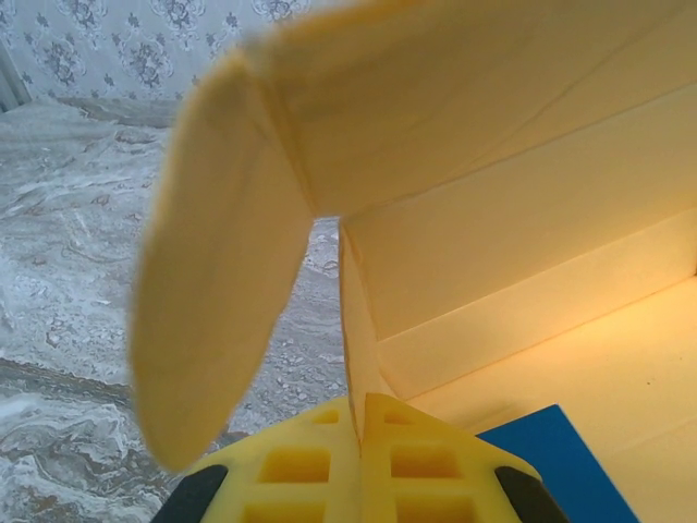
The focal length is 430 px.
How far back from the lens is the blue block near (555, 459), in inches? Return JSON.
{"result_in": 4.5}

Who is nearer to the camera, the spot at pixel (43, 347) or the spot at pixel (141, 137)? Return JSON.
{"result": "spot at pixel (43, 347)"}

Distance of the blue block near (555, 459) relative to the spot at pixel (112, 469), in inches? Return JSON.
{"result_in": 6.1}

What depth would a depth sensor at the camera report for the spot at pixel (112, 469), in inches? Return JSON.
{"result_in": 6.3}

How far is the spot at pixel (70, 367) to the spot at pixel (43, 347), in inches? Return JSON.
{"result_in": 0.9}

the depth at the spot at pixel (89, 317), in inches? Return JSON.
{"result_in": 8.8}

What depth does the camera see the spot at pixel (12, 371) at, in inches? Return JSON.
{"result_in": 7.8}

Depth estimate for the spot at pixel (70, 367), please. (in inches) Return JSON.
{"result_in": 7.8}

